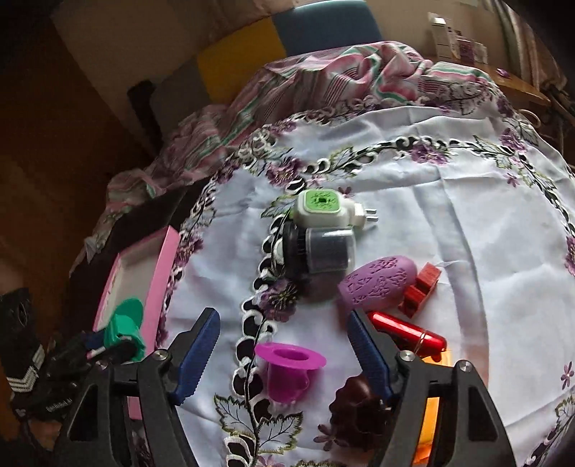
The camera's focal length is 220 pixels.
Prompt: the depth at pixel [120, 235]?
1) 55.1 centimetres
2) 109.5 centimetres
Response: 1)

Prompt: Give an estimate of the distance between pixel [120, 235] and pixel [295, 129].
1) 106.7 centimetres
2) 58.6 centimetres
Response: 2)

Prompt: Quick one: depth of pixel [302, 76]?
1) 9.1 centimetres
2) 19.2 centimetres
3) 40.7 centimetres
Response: 3)

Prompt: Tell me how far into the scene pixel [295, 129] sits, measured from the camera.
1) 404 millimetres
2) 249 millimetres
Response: 1)

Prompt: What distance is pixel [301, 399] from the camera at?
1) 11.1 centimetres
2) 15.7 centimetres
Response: 2)

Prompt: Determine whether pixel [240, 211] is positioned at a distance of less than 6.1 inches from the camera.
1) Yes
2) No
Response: 2)

